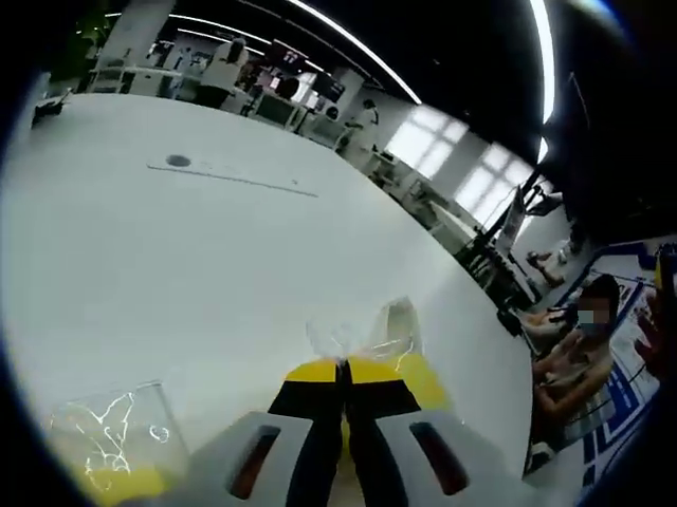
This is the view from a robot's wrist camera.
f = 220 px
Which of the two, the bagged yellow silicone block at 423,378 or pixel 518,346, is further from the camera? It's pixel 518,346.
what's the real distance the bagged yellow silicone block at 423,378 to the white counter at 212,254 I'd say 7.5 in.
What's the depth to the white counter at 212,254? Looks like 6.5 in.
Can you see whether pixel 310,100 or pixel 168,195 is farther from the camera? I think pixel 310,100.
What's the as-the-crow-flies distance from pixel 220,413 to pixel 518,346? 25.0 in or so.
